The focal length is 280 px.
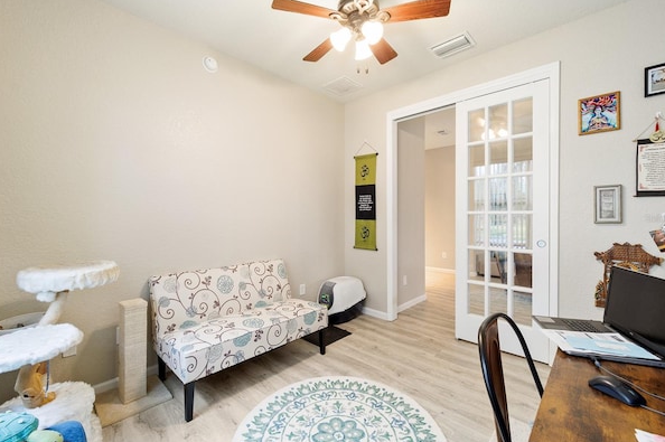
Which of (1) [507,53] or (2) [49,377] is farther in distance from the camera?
(1) [507,53]

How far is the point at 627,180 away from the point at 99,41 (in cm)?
387

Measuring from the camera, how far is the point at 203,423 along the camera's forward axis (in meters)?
1.73

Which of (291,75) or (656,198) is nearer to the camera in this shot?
(656,198)

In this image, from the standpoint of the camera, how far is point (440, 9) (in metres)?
1.68

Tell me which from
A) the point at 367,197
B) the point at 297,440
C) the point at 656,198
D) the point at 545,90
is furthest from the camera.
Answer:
the point at 367,197

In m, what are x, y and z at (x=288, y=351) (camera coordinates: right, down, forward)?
(-0.41, 1.22, 2.65)

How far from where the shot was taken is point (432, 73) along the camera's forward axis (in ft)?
9.84

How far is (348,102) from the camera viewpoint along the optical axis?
377cm

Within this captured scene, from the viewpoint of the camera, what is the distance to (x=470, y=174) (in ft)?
9.20

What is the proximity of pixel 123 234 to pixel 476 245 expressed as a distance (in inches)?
119

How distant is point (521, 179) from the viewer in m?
2.53

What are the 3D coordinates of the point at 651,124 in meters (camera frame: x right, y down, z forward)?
(2.16, -0.66, 1.97)

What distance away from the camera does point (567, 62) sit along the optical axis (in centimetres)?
227

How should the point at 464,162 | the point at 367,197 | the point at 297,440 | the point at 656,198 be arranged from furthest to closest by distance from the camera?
the point at 367,197, the point at 464,162, the point at 656,198, the point at 297,440

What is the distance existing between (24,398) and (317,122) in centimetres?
328

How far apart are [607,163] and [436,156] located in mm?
4473

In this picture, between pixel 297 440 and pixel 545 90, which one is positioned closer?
pixel 297 440

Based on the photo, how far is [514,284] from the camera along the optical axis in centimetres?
258

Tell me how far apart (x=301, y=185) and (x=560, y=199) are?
2432mm

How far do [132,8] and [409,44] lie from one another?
218 centimetres

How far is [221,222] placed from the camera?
264 centimetres

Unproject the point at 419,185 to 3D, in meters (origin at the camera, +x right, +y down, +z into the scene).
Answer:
(1.23, -0.51, 4.08)
